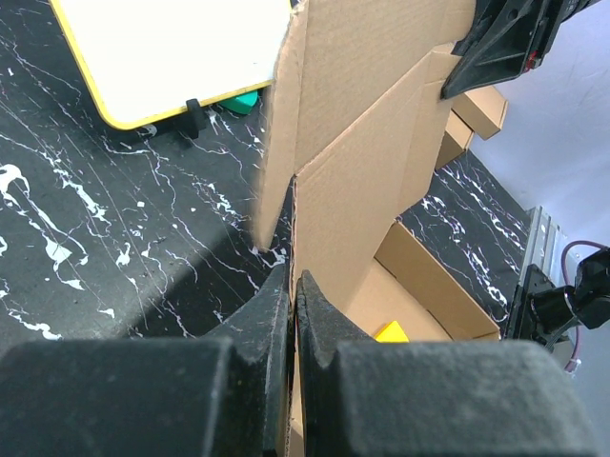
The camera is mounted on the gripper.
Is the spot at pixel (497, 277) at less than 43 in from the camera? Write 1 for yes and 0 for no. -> 1
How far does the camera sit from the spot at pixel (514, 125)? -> 28.6 in
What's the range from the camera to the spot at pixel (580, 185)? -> 28.7 in
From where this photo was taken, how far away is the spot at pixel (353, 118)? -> 7.1 in
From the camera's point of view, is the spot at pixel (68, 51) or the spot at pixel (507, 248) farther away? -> the spot at pixel (507, 248)
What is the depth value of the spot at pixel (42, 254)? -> 11.2 in
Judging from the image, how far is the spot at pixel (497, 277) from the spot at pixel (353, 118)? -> 20.8 in
